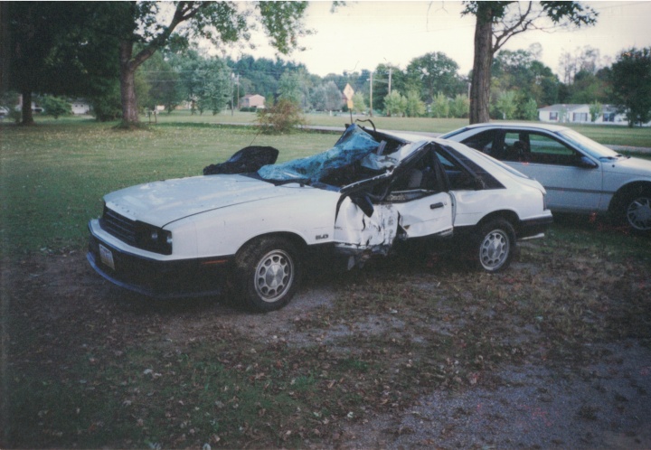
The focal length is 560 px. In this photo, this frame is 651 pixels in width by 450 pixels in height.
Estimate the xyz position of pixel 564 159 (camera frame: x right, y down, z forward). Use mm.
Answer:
(3818, -1046, 8930)

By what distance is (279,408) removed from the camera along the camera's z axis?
11.8ft

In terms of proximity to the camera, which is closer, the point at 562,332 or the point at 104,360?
the point at 104,360

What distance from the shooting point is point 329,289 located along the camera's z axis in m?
6.02

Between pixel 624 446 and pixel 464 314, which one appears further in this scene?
pixel 464 314

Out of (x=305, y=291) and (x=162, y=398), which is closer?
(x=162, y=398)

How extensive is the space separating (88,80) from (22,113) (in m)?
5.16

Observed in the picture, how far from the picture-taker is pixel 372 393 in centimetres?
386

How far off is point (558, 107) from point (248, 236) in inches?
3159

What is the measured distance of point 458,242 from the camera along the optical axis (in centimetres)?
633

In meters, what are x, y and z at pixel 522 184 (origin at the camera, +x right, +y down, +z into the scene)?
(2.36, -0.48, 6.73)

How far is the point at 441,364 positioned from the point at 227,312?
6.63 ft

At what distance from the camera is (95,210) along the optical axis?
9.57 meters

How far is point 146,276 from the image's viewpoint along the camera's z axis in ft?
14.8

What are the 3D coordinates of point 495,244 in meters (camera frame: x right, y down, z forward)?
(2.02, 0.23, 6.62)

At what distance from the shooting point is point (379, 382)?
4016 millimetres

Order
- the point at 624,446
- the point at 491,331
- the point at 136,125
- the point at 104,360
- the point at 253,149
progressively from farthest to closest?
the point at 136,125, the point at 253,149, the point at 491,331, the point at 104,360, the point at 624,446

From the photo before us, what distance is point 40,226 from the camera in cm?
827

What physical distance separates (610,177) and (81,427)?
8158mm

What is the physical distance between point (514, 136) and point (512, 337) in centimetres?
521

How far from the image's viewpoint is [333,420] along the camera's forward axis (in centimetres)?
349

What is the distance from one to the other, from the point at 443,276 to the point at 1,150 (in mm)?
19188

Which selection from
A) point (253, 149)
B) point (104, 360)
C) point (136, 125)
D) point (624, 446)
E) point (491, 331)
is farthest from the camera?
point (136, 125)
